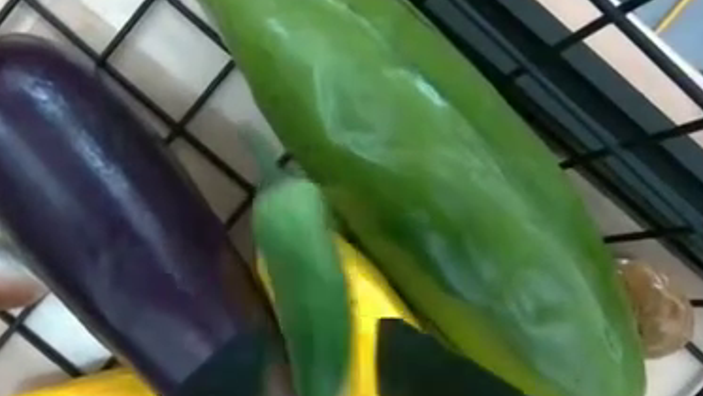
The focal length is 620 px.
**Question:** Suppose the purple eggplant at (97, 215) is to be moved into the slim green pod at (302, 315)'s column of the photo. Is the needed shift toward the right?
**Answer:** yes

**Question:** To separate the slim green pod at (302, 315) from the purple eggplant at (97, 215) by inserting the gripper between them, on which side of the purple eggplant at (97, 215) does it enter in the image, left or right?
**Answer:** right

